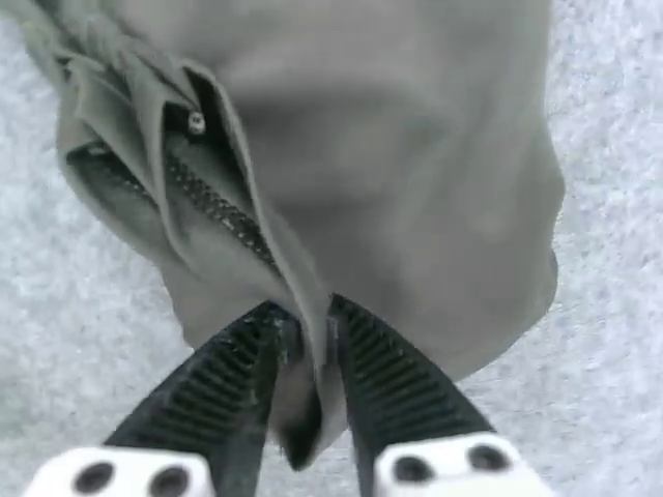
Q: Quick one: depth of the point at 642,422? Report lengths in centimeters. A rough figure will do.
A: Approximately 25 centimeters.
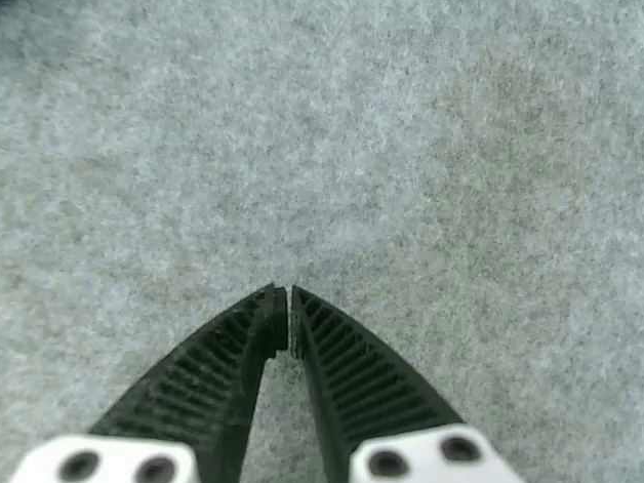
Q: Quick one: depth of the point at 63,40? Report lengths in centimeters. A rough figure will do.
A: Approximately 13 centimeters.
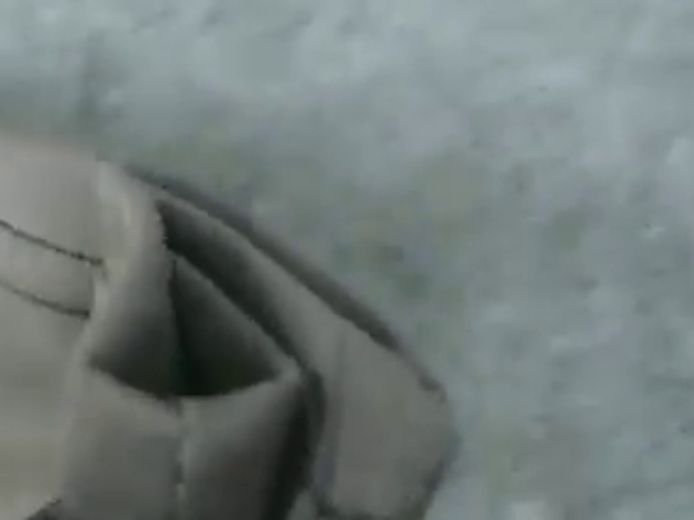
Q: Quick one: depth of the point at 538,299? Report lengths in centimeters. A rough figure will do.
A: Approximately 18 centimeters.
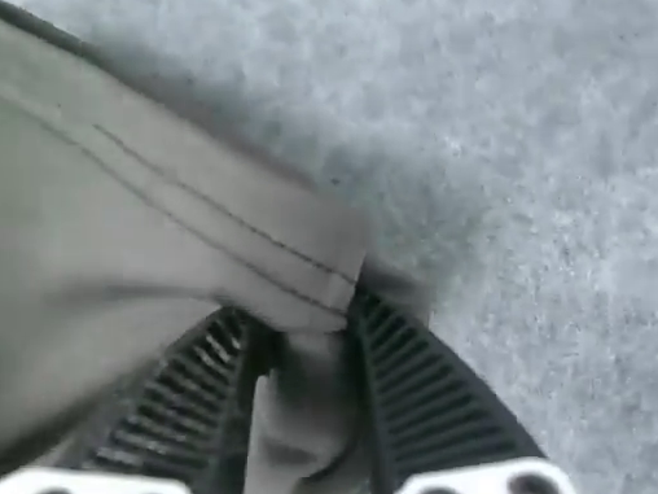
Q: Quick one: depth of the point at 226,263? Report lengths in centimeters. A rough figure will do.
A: Approximately 14 centimeters.
